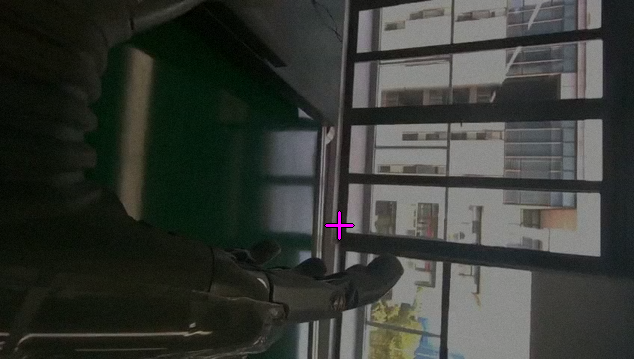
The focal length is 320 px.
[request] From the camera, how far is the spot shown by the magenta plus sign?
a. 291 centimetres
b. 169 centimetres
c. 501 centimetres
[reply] a. 291 centimetres
